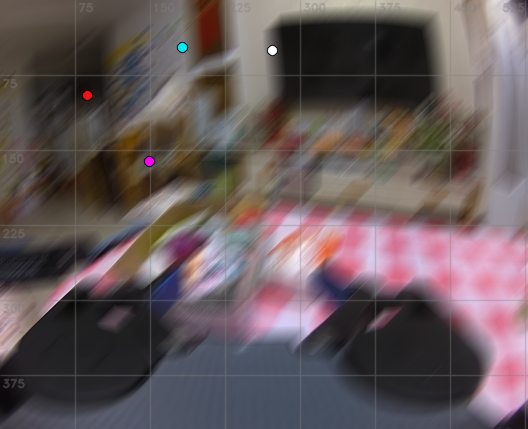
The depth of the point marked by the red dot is 10.4 ft.
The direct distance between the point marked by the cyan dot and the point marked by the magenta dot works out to 3.7 ft.
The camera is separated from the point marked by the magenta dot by 6.0 ft.
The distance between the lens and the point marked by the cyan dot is 6.1 ft.
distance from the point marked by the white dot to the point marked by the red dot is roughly 11.4 ft
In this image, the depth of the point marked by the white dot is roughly 5.1 ft.
